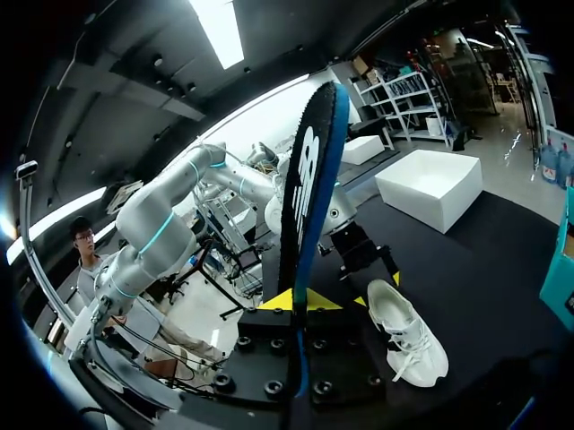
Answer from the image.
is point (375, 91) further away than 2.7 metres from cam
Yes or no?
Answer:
yes
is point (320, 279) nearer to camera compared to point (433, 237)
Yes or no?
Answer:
no
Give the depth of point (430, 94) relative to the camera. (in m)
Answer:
2.03 metres
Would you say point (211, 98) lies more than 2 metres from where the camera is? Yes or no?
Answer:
yes
